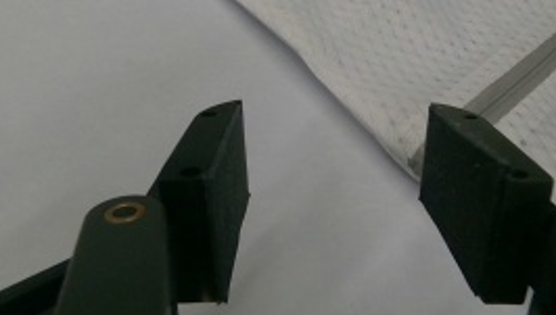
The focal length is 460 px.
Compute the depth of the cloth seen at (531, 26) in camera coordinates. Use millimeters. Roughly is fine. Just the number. 205
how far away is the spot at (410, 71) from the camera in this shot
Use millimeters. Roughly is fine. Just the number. 185
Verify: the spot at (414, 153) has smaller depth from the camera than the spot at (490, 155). No.
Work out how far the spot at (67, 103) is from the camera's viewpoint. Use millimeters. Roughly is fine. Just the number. 166
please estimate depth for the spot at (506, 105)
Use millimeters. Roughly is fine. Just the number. 180
